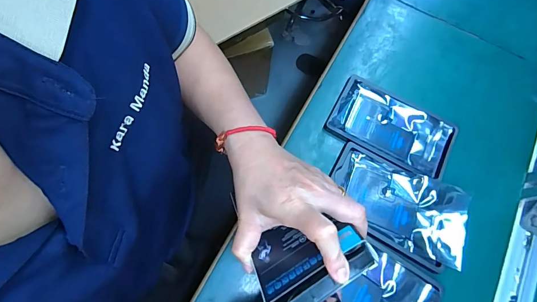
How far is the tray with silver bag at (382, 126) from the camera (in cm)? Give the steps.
Endpoints: (336, 101), (446, 157)
Real span ≈ 16.9 cm
Span in the image = sqrt((446 - 336)^2 + (157 - 101)^2) = 123 px
Focal length ≈ 330 px
Depth = focal length * real span / span in the image = 330 * 16.9 / 123 = 45.3 cm
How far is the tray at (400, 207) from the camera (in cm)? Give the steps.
Endpoints: (331, 176), (466, 232)
Real span ≈ 18.2 cm
Span in the image = sqrt((466 - 331)^2 + (232 - 176)^2) = 146 px
Depth = focal length * real span / span in the image = 330 * 18.2 / 146 = 41.1 cm
